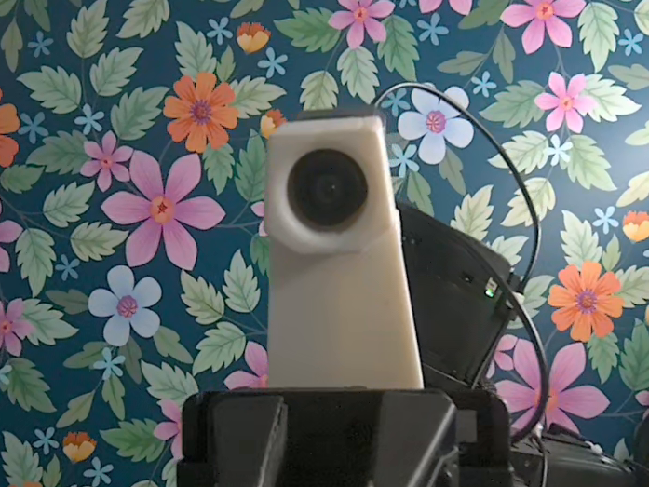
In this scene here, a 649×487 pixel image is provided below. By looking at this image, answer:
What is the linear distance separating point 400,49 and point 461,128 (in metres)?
0.113

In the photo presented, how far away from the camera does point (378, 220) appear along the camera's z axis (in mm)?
185

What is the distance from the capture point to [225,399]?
18.2cm

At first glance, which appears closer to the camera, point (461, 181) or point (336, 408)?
point (336, 408)

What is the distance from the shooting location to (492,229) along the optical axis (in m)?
0.753

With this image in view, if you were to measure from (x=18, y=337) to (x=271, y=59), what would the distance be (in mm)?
434

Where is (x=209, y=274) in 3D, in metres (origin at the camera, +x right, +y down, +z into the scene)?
(-0.141, 0.038, 0.747)

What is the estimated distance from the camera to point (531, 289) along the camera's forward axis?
747 mm

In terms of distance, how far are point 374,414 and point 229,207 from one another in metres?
0.599

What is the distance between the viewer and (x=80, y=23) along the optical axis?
2.544 ft

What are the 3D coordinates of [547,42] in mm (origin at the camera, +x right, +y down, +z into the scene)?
(261, -217, 775)

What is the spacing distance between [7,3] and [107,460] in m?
0.528

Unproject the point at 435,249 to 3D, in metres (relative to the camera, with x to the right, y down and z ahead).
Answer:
(0.046, 0.004, 0.265)

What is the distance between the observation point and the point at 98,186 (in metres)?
0.755

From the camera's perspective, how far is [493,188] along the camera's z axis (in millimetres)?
758

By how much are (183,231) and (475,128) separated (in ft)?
1.197

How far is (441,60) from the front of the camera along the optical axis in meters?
0.773

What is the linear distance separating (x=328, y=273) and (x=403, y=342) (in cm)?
3.1

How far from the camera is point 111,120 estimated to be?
2.505 feet
